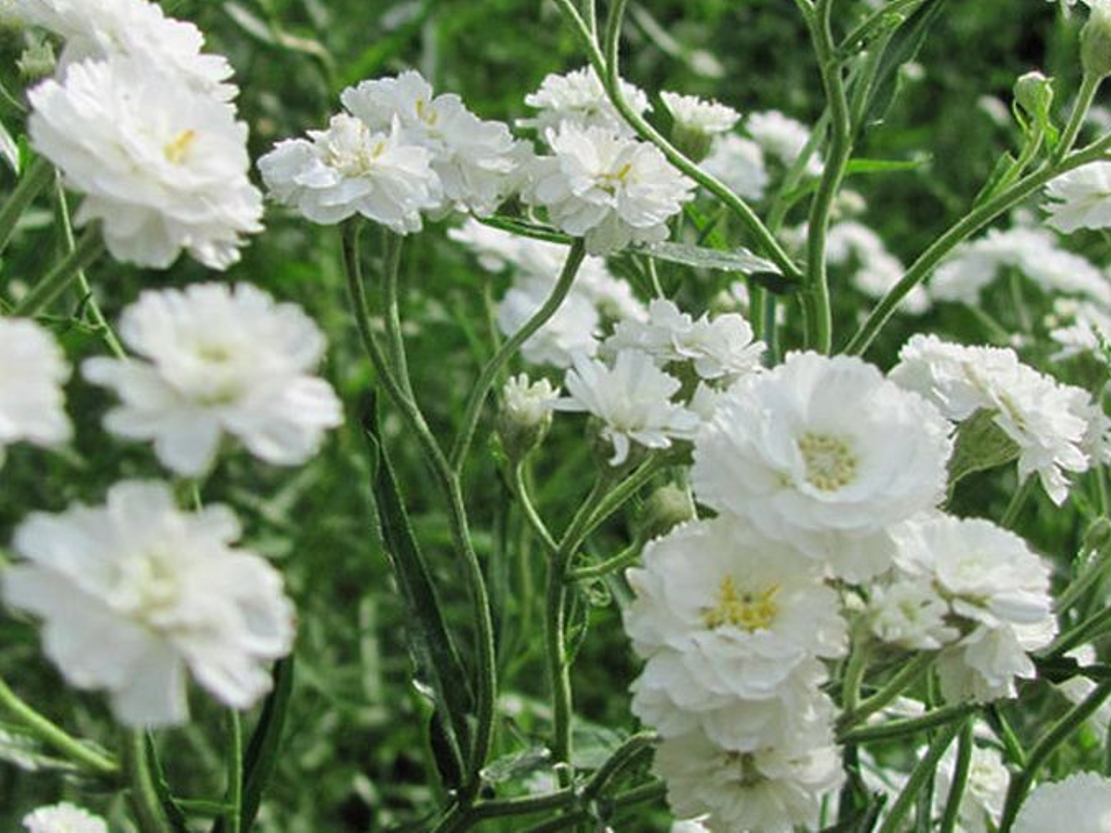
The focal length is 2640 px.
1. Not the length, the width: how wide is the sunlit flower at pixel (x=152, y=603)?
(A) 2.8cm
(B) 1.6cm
B
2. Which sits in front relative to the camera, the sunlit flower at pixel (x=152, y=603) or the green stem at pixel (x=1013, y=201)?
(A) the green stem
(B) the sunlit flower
B
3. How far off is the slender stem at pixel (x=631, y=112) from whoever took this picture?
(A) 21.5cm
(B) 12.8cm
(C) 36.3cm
A
